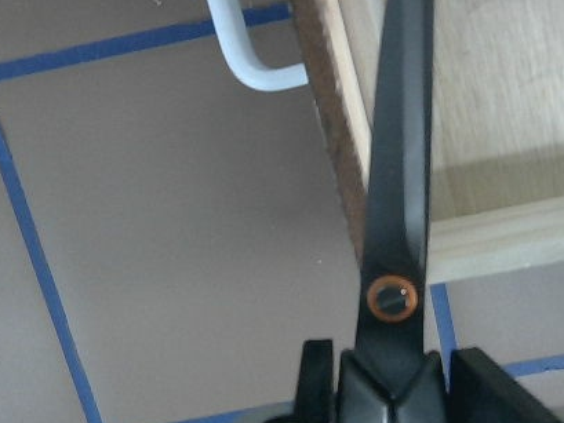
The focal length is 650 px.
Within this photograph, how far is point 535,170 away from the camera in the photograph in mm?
307

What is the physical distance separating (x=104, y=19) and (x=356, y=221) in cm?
22.5

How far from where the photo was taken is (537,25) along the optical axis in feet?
0.954

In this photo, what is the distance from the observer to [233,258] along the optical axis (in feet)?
1.302

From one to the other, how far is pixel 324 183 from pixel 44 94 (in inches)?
6.62

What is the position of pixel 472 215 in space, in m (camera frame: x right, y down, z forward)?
(0.096, 0.002, 0.318)

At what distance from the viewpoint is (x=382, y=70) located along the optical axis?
0.133 metres

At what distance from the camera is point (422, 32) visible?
5.18 inches

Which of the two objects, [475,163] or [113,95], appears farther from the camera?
[113,95]

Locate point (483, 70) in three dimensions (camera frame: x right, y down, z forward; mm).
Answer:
(96, -67, 301)

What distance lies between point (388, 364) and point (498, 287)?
0.868ft

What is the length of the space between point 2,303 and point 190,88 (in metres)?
0.184

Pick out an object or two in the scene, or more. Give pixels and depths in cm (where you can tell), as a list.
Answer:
- blade [400,161]: 13.2 cm
- white handle [222,13]

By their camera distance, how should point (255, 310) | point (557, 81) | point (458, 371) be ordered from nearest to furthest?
point (458, 371) → point (557, 81) → point (255, 310)

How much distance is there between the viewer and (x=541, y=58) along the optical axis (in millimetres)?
294

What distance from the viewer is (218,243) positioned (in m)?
0.396

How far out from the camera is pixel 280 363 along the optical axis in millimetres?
410

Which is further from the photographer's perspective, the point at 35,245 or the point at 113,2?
the point at 35,245
